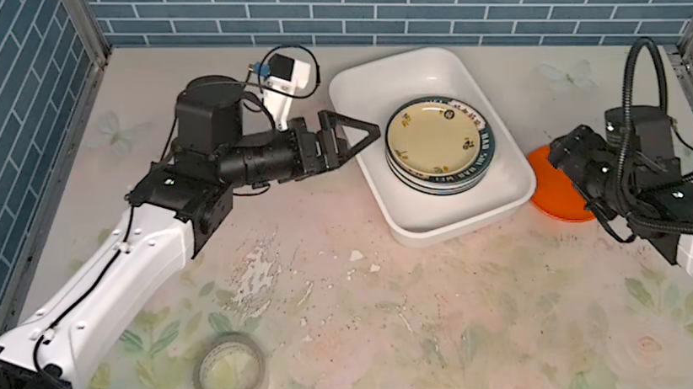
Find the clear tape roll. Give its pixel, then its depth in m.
(231, 371), 0.847 m
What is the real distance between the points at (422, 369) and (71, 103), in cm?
82.2
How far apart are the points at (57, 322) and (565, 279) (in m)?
0.71
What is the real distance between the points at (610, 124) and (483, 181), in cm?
36.9
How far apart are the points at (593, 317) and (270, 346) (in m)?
0.47
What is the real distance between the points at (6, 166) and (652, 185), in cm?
92.2
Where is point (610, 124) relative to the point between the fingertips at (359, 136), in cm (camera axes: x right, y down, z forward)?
27.6, -1.9, -9.0
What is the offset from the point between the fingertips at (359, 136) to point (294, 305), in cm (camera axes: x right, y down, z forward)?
-9.8, 25.5, 14.5
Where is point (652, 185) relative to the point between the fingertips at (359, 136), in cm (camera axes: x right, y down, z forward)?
31.1, 4.5, -11.3
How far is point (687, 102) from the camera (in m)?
1.18
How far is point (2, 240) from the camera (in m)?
0.97
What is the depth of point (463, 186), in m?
1.00
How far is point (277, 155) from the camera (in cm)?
69.1
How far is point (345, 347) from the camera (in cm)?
86.6
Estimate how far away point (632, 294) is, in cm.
91.8
